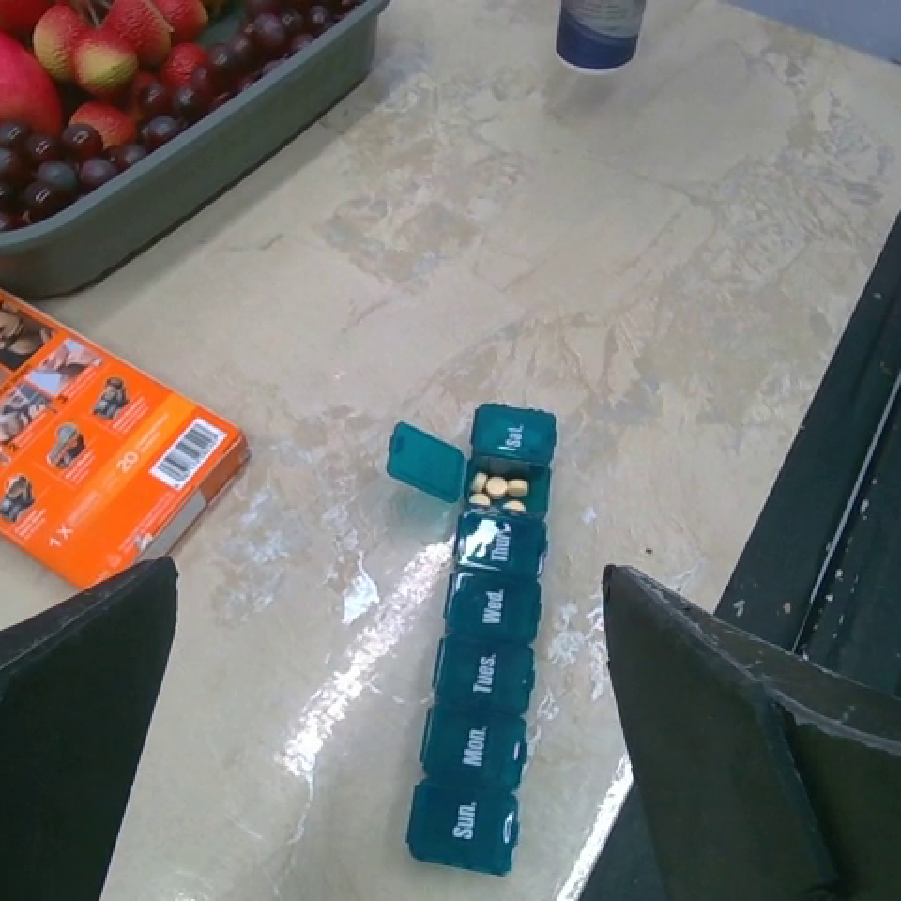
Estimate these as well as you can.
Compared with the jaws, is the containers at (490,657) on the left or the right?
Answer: Right
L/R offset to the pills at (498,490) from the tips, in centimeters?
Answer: Right 4.4 cm
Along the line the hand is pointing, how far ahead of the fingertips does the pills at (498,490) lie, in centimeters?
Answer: 14.2 cm
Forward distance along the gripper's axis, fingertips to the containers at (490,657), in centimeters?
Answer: 5.7 cm
